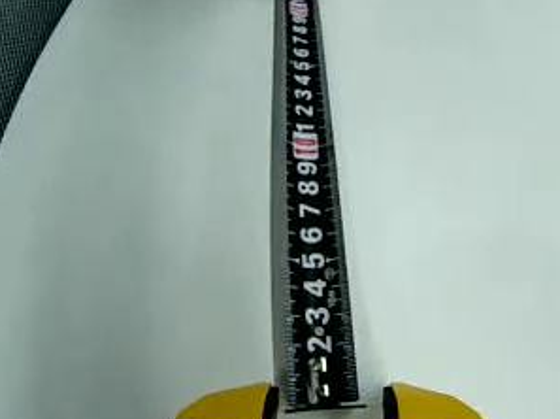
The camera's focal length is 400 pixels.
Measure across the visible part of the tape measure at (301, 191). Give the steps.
Physical size ≈ 2.5 cm
Endpoints: (276, 193), (338, 189)
Size in pixels = √((338 - 276)² + (193 - 189)²) = 62 px
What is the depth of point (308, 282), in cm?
13.9
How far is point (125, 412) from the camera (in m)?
0.12
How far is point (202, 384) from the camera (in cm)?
12.7
